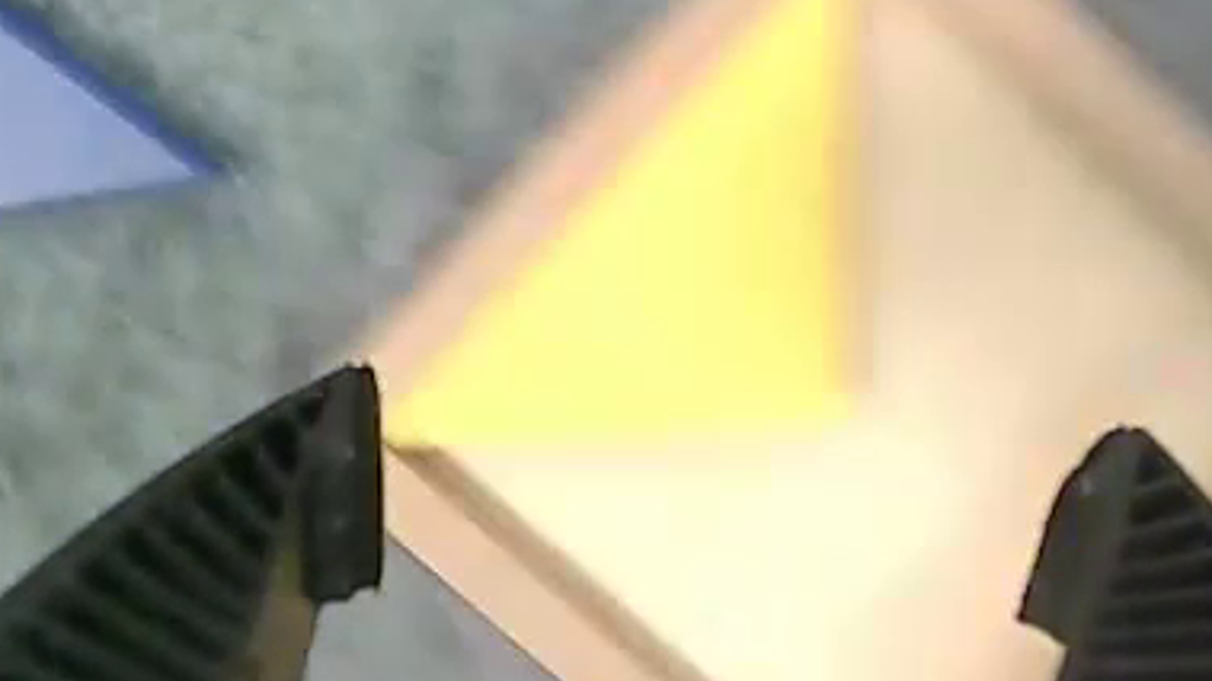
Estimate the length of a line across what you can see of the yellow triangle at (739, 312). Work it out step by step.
True size: about 5.0 cm
Edges: (601, 180), (839, 408)
Apparent size = sqrt((839 - 601)^2 + (408 - 180)^2) = 330 px
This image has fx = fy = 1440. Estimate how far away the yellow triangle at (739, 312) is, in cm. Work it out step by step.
Depth = focal length * true size / apparent size = 1440 * 5.0 / 330 = 21.8 cm
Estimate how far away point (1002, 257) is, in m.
0.214
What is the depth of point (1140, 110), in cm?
20.5
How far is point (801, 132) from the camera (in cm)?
21.0
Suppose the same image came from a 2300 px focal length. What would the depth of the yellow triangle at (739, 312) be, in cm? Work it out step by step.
Depth = focal length * true size / apparent size = 2300 * 5.0 / 330 = 34.8 cm
